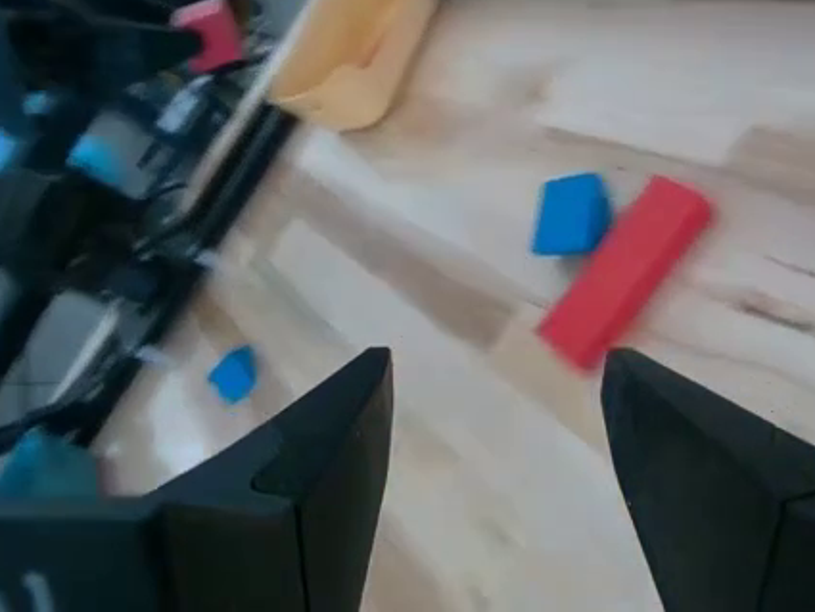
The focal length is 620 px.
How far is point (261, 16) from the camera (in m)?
3.734
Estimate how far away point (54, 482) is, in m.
0.506
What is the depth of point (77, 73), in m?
0.336
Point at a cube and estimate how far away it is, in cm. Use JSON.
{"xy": [576, 210], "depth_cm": 29.1}
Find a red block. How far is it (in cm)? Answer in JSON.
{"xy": [656, 227], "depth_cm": 26.5}
